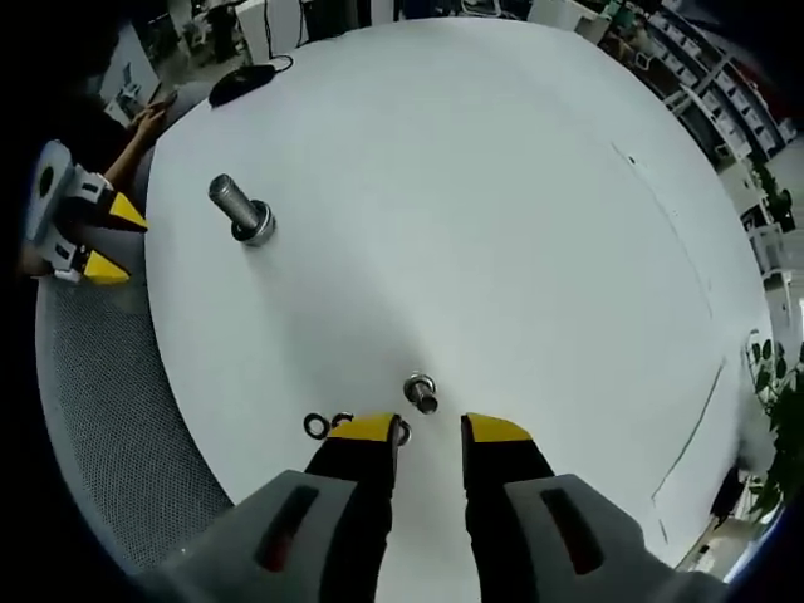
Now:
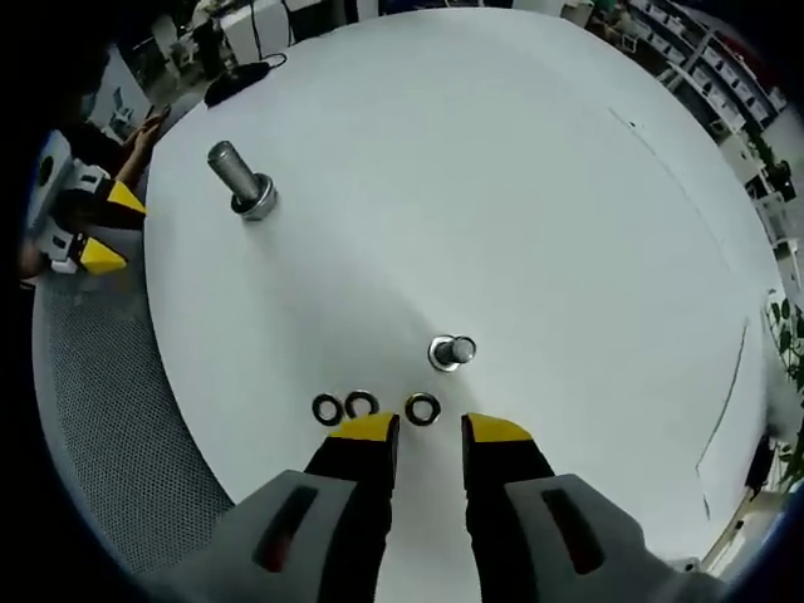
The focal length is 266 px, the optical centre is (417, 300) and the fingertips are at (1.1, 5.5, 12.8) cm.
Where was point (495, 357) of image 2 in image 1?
[483, 377]
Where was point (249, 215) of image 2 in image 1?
[249, 242]
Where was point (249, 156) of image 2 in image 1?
[248, 176]
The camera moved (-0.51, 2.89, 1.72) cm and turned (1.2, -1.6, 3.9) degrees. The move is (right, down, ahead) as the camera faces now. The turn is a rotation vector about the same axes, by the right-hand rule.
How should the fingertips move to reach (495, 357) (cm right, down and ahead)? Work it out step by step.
In image 1: (483, 377)
Lens distortion: too large to triangulate
Estimated depth ≈ 14.6 cm
Right of the camera ≈ 4.5 cm
Down from the camera ≈ 3.3 cm
Offset = (right, down, depth) - fingertips = (4.5, 3.3, 14.6) - (1.1, 5.5, 12.8) = (3.4, -2.2, 1.8) cm
Would closing now pinch that exact spot? no
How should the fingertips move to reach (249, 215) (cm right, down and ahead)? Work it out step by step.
In image 1: (249, 242)
Lens distortion: too large to triangulate
Estimated depth ≈ 15.6 cm
Right of the camera ≈ -12.1 cm
Down from the camera ≈ -6.1 cm
Offset = (right, down, depth) - fingertips = (-12.1, -6.1, 15.6) - (1.1, 5.5, 12.8) = (-13.2, -11.6, 2.8) cm
Would closing now pinch that exact spot? no
